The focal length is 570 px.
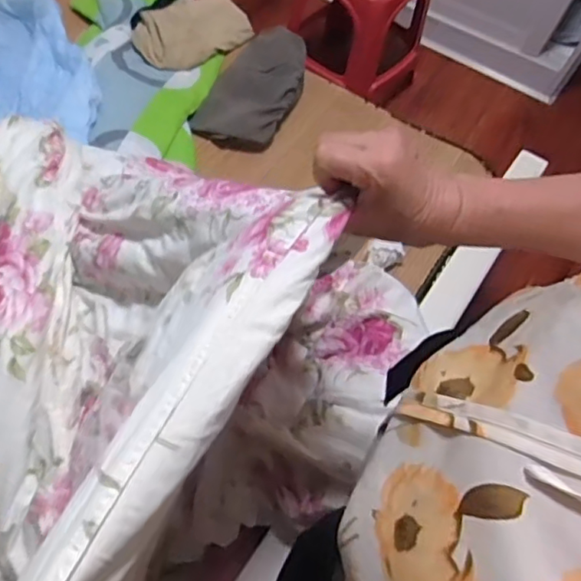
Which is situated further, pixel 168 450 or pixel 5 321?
pixel 5 321

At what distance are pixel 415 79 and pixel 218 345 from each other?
1582 millimetres

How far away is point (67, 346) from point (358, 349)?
0.397 meters

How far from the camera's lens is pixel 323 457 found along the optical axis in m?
0.694

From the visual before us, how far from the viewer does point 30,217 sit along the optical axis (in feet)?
2.345

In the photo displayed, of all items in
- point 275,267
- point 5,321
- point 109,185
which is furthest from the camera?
point 109,185

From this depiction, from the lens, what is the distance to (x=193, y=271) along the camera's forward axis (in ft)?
1.482

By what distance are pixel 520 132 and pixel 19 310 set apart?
5.378 ft

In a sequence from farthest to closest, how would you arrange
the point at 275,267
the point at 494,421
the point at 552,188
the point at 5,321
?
1. the point at 5,321
2. the point at 552,188
3. the point at 275,267
4. the point at 494,421

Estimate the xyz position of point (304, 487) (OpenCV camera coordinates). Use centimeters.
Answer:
(0.8, 21.9, 72.2)

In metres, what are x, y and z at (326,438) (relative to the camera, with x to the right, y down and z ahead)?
(0.034, 0.164, 0.716)

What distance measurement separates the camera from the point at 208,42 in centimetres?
118.7

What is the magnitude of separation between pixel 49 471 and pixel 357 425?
0.350 metres

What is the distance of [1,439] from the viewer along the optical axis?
2.043ft

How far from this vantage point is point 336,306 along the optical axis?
2.868 feet

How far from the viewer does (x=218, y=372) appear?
34.8 cm

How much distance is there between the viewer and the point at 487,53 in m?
1.786

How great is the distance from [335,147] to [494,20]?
1.586 metres

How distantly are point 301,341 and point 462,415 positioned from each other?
59.0cm

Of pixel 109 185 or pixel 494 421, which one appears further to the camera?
pixel 109 185

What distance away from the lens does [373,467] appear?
35.9 centimetres

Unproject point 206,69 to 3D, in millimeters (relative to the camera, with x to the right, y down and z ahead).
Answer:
(-183, -484, 1172)

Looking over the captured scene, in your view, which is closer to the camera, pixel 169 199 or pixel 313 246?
pixel 313 246
